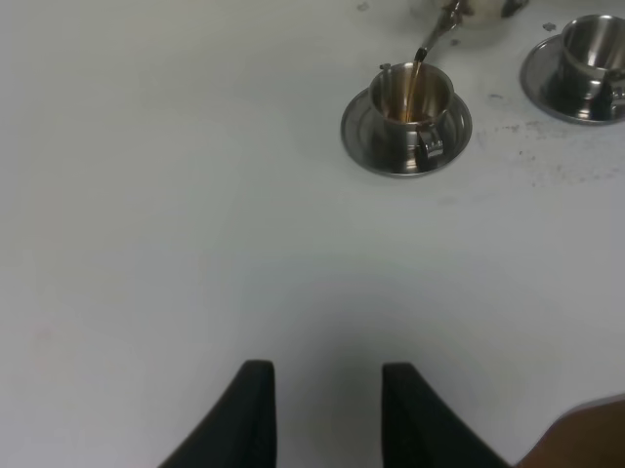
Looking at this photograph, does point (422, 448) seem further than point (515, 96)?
No

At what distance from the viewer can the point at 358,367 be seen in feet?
1.181

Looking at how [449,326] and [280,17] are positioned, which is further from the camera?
[280,17]

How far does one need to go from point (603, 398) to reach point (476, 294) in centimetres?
9.1

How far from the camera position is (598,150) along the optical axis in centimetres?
42.7

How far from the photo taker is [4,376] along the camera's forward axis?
1.248 feet

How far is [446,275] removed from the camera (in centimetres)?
38.7

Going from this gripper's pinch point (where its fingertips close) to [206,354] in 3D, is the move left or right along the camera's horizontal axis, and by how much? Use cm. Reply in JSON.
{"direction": "left", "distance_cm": 7.3}

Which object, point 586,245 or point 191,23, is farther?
point 191,23

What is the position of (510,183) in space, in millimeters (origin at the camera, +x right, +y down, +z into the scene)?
(136, -38, 420)

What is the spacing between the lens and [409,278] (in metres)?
0.388

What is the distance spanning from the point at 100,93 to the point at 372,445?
0.368 meters

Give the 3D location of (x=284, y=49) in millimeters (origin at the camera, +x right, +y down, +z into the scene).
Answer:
(-29, -164, 517)

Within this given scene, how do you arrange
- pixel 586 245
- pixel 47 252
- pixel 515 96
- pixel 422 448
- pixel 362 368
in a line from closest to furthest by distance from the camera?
pixel 422 448 → pixel 362 368 → pixel 586 245 → pixel 47 252 → pixel 515 96

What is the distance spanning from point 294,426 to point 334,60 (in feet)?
1.002

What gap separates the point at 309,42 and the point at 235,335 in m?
0.276

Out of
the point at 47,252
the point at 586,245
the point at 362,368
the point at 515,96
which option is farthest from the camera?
the point at 515,96

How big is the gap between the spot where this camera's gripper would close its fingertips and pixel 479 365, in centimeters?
25.2

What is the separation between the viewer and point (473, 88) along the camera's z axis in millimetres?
471

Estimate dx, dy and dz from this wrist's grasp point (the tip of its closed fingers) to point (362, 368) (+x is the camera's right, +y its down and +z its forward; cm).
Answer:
(2.4, 4.9, 23.6)

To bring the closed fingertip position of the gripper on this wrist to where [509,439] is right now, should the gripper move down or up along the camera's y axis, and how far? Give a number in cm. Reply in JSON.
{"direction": "down", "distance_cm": 8.1}

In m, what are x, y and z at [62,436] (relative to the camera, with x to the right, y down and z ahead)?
(-0.152, 0.118, 0.356)

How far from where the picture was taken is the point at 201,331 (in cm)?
38.3

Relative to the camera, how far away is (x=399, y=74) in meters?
0.434

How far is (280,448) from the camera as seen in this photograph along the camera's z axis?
1.114 ft

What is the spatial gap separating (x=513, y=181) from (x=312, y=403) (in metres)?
0.208

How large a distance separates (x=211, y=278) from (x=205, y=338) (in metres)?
0.044
